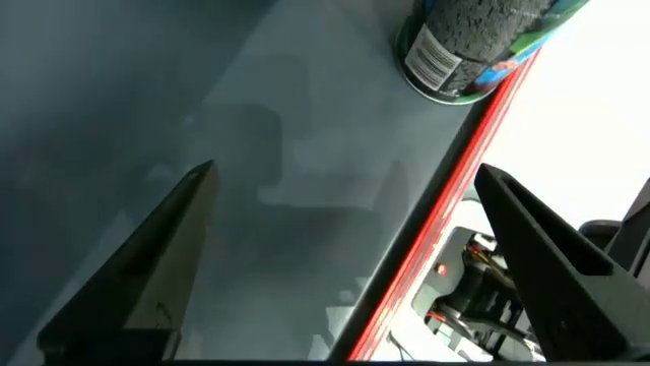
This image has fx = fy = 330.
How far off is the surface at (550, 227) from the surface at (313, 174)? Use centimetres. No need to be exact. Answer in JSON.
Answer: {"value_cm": 12}
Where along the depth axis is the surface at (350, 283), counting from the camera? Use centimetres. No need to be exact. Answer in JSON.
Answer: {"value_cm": 18}
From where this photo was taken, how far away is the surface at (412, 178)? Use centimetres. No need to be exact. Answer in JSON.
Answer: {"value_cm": 19}
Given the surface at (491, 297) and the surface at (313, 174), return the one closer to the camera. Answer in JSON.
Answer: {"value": "surface at (313, 174)"}
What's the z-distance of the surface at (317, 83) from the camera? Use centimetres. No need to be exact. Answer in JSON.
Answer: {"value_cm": 20}
